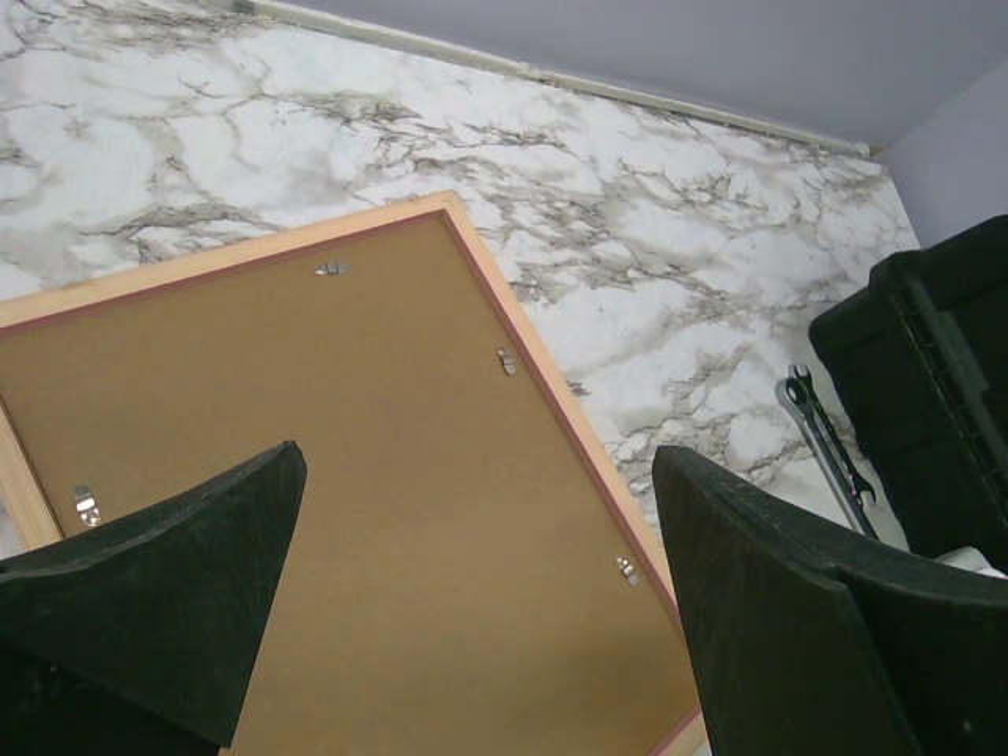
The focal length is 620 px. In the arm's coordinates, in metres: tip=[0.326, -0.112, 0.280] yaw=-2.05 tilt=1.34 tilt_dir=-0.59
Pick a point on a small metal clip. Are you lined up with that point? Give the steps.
Small metal clip: at (85, 504)
Where the gripper would land, going straight down: (325, 587)
Gap right in the image ~ -0.132 m
Gap up in the image ~ 0.036 m
Image right, in the arm's axes = (cos(yaw), sin(yaw)) = (cos(-2.05), sin(-2.05)) = (-0.461, -0.887)
Image up, in the arm's axes = (-sin(yaw), cos(yaw)) = (0.887, -0.461)
Move = gap right * image right + gap up * image up = -0.132 * (-0.461, -0.887) + 0.036 * (0.887, -0.461) = (0.093, 0.100) m
Target = tip + move = (0.326, -0.112) + (0.093, 0.100) = (0.419, -0.012) m
Length of the move = sqrt(0.093**2 + 0.100**2) = 0.137 m
Lined up (within 0.02 m)? 0.137 >= 0.02, so no
